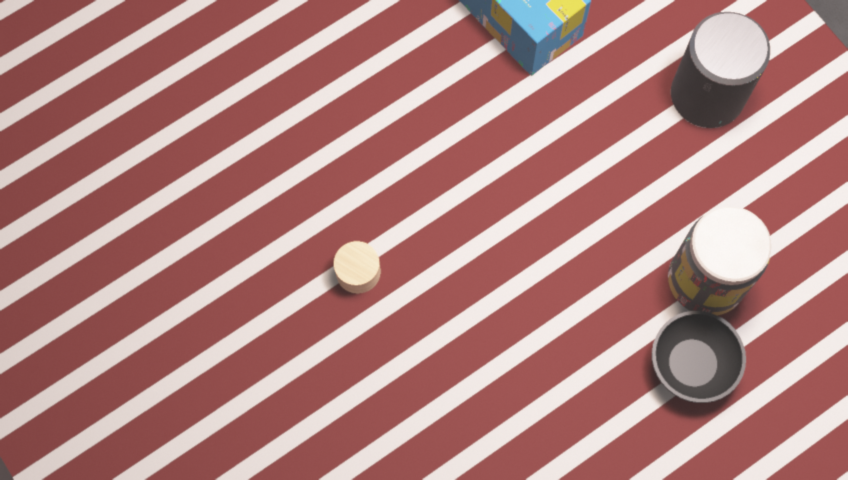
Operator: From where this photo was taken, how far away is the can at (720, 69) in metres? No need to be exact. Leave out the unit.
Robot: 1.2
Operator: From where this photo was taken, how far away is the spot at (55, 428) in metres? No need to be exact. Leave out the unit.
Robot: 1.2
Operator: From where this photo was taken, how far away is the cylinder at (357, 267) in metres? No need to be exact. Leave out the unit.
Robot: 1.2
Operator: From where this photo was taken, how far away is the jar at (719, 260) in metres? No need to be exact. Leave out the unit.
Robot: 1.1
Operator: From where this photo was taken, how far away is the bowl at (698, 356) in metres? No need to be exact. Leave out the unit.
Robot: 1.2
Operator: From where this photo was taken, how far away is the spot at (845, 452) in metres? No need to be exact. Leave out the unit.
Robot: 1.2
